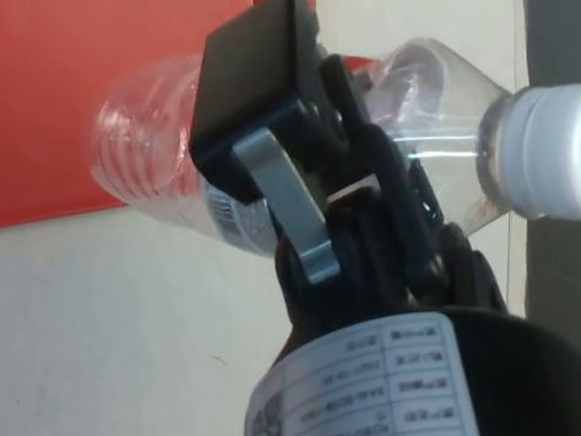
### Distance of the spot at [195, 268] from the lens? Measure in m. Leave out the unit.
0.555

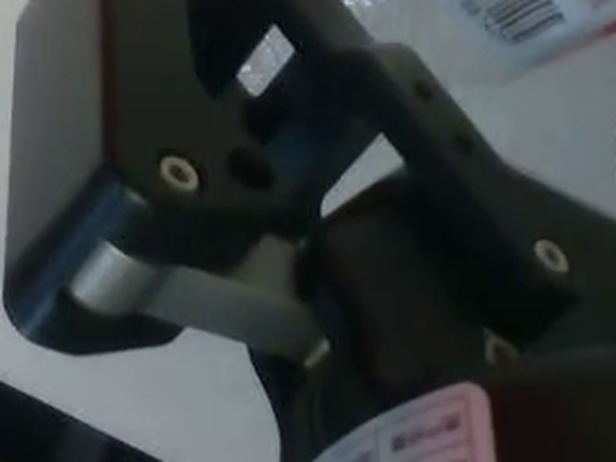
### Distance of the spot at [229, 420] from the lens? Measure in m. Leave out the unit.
0.571

